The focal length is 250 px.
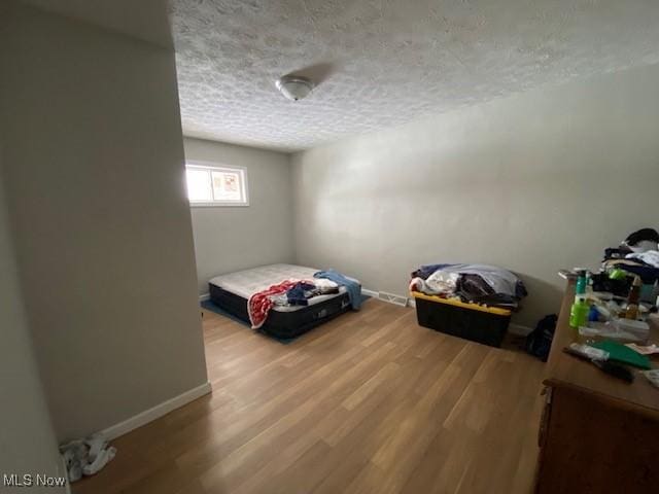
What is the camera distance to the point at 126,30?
1353mm

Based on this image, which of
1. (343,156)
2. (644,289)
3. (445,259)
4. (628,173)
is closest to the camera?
(644,289)

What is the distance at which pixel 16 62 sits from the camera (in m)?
1.13

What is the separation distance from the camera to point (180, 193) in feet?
5.30

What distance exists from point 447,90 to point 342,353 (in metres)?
2.60

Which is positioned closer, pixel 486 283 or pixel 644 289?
pixel 644 289

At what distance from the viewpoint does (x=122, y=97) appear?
4.56 feet

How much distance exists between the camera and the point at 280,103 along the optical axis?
2410 mm

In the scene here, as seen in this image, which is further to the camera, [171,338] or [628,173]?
[628,173]

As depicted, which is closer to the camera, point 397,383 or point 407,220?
point 397,383

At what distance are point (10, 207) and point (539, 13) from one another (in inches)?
111

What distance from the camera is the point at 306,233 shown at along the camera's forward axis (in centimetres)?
464

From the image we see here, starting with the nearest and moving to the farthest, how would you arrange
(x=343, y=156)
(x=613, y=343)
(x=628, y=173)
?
1. (x=613, y=343)
2. (x=628, y=173)
3. (x=343, y=156)

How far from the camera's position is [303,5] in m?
1.25

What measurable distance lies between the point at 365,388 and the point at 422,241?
1.96m

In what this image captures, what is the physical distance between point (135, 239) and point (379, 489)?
1.89 m

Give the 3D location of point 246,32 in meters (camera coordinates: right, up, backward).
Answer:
(-0.48, 1.25, -1.44)

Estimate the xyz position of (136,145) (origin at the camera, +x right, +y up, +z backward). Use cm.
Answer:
(-113, 59, -144)

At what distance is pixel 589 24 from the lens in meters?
1.41

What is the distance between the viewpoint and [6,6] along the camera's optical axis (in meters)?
1.11

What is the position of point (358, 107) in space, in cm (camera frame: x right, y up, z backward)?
(30, 144, -255)

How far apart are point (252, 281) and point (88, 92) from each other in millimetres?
2583

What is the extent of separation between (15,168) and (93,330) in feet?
2.92
